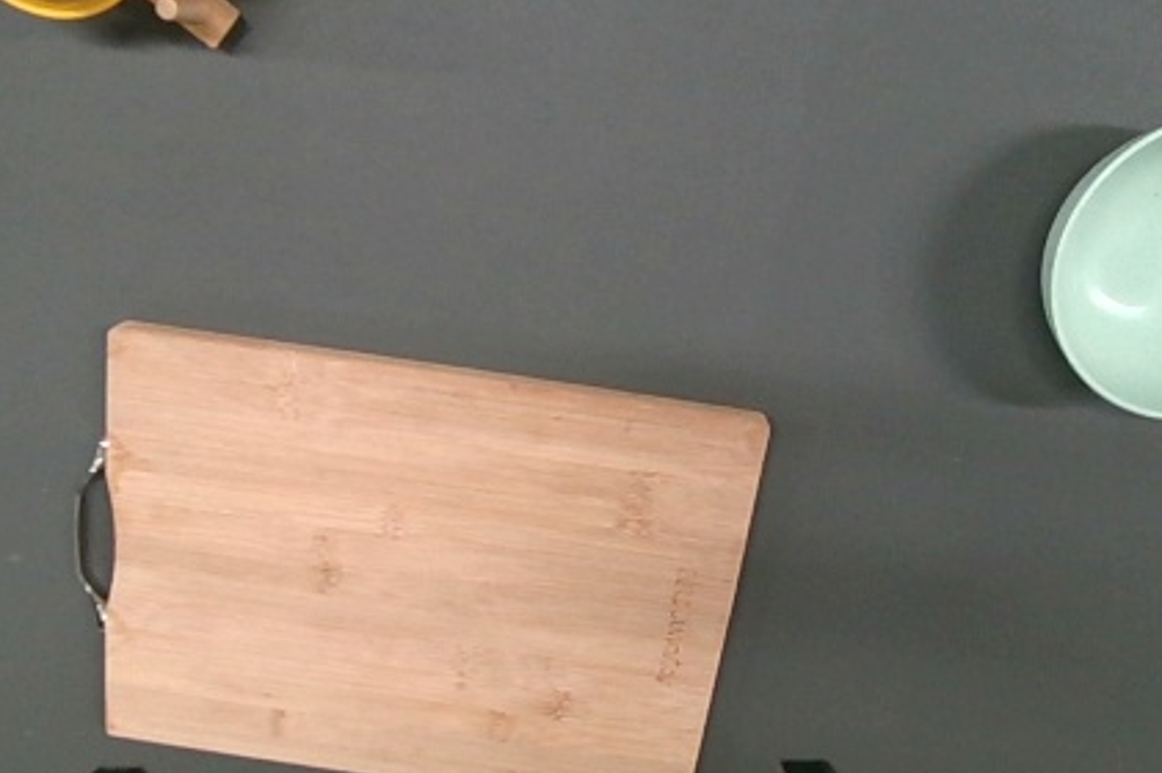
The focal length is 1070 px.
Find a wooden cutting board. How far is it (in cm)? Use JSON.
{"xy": [407, 570], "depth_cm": 55.8}
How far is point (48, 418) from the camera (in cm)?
55.4
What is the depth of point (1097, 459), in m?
0.538
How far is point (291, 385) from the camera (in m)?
0.532
